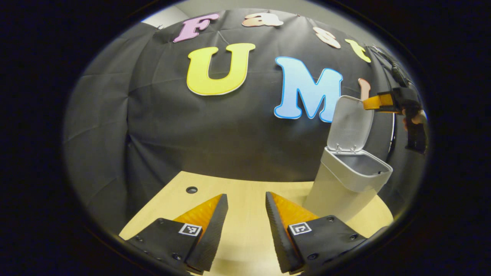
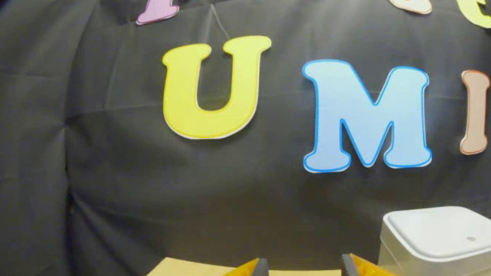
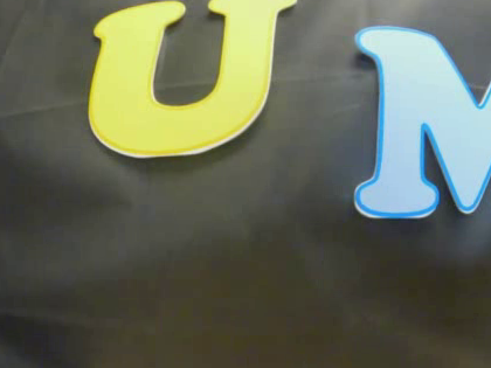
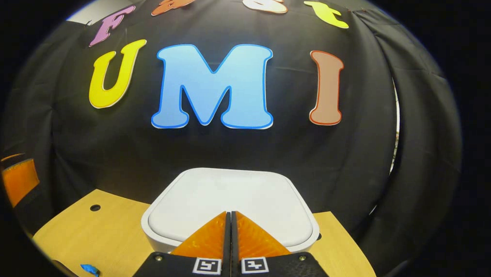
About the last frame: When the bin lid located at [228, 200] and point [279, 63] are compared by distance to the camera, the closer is the bin lid located at [228, 200].
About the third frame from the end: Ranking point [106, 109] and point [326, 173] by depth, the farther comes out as point [106, 109].
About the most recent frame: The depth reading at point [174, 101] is 39.5 cm.
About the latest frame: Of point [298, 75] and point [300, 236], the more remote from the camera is point [298, 75].
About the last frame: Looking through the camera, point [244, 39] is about 40.0 cm away.
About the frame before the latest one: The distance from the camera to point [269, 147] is 54.9 cm.
